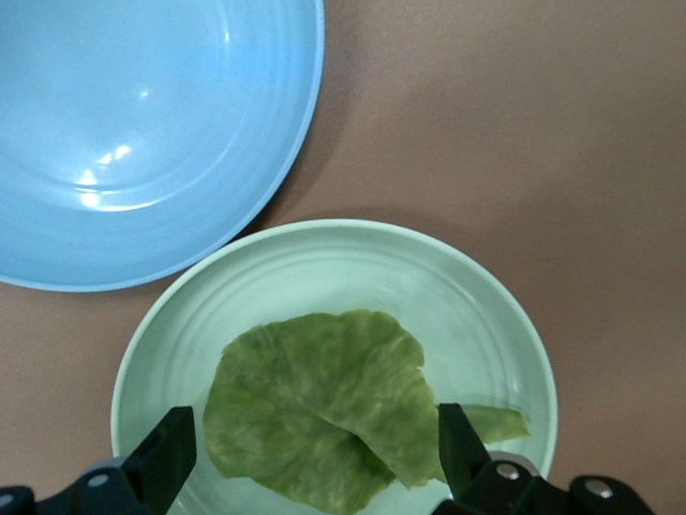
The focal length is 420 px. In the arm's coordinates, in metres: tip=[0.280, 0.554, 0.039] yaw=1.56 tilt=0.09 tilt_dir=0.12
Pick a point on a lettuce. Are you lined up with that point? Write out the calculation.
Lettuce: pixel (322, 413)
Where the gripper would land: (320, 385)
Gap right in the image ~ 0.000 m
Gap up in the image ~ -0.013 m
Image right, in the arm's axes = (cos(yaw), sin(yaw)) = (cos(1.56), sin(1.56)) = (0.011, 1.000)
Image up, in the arm's axes = (-sin(yaw), cos(yaw)) = (-1.000, 0.011)
Move = gap right * image right + gap up * image up = 0.000 * (0.011, 1.000) + (-0.013) * (-1.000, 0.011) = (0.013, 0.000) m
New position = tip + move = (0.280, 0.554) + (0.013, 0.000) = (0.293, 0.554) m
Distance to move = sqrt(0.013**2 + 0.000**2) = 0.013 m
Lined up (within 0.02 m)? 0.013 < 0.02, so yes
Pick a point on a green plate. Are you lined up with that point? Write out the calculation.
Green plate: pixel (322, 258)
Where the gripper would land: (320, 385)
Gap right in the image ~ 0.001 m
Gap up in the image ~ 0.056 m
Image right, in the arm's axes = (cos(yaw), sin(yaw)) = (cos(1.56), sin(1.56)) = (0.011, 1.000)
Image up, in the arm's axes = (-sin(yaw), cos(yaw)) = (-1.000, 0.011)
Move = gap right * image right + gap up * image up = 0.001 * (0.011, 1.000) + 0.056 * (-1.000, 0.011) = (-0.056, 0.002) m
New position = tip + move = (0.280, 0.554) + (-0.056, 0.002) = (0.224, 0.556) m
Distance to move = sqrt((-0.056)**2 + 0.002**2) = 0.056 m
Lined up (within 0.02 m)? 0.056 >= 0.02, so no
